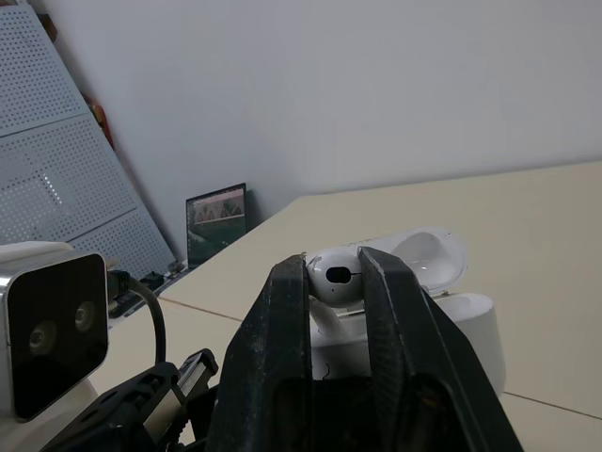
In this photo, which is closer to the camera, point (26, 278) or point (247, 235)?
point (26, 278)

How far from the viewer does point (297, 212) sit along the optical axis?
772mm

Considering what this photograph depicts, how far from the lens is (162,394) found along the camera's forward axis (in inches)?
4.88

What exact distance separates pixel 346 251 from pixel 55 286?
8.7 centimetres

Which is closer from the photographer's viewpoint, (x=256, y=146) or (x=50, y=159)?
(x=256, y=146)

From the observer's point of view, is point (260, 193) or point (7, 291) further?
point (260, 193)

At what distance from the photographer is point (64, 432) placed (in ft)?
0.368

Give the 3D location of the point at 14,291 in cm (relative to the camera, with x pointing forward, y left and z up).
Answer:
(9.6, 7.6, -1.7)

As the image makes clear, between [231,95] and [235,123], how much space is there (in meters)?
0.066

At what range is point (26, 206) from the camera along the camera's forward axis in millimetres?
1185

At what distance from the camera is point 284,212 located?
0.810m

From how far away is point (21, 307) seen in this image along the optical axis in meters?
0.097

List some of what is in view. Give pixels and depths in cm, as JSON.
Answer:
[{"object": "white earbud", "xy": [334, 275], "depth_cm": 9.4}, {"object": "case lid", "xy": [428, 255], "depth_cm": 10.0}]

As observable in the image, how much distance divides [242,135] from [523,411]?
0.790m

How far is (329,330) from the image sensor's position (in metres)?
0.101

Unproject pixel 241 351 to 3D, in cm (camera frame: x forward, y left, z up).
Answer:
(6.5, 1.1, -2.2)

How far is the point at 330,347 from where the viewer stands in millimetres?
99

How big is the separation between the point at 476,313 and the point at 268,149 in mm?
795
